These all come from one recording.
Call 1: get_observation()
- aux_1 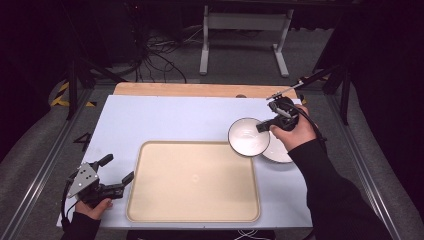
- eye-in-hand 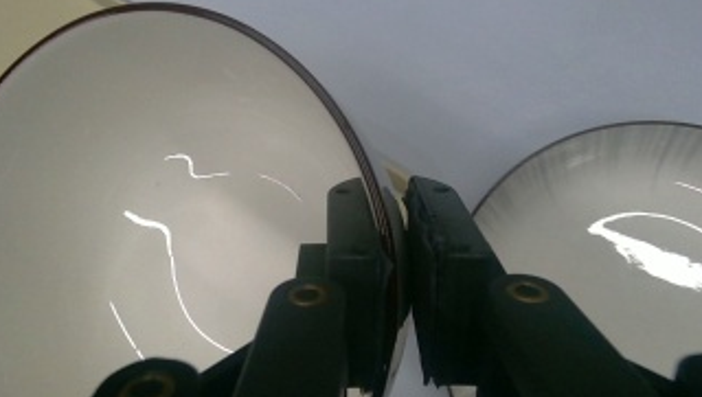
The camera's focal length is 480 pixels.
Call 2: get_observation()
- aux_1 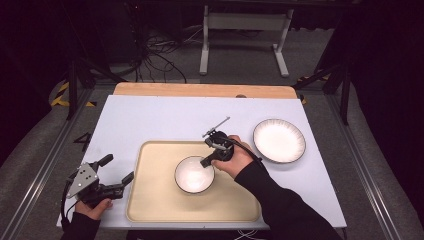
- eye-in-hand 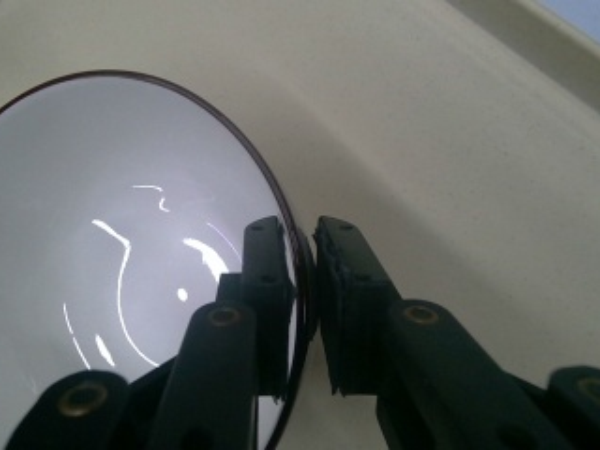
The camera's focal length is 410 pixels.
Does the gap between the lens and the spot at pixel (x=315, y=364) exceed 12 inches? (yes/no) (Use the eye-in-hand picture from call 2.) no
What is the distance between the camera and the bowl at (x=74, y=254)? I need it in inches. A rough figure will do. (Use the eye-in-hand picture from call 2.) 5 inches
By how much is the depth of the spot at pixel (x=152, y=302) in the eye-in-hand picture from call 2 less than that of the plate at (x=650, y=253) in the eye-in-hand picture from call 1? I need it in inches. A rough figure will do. 3 inches
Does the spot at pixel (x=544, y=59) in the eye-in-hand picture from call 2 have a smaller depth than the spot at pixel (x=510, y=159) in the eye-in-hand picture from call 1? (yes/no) yes
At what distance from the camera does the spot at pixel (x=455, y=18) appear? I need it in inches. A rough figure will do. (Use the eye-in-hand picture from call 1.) 11 inches
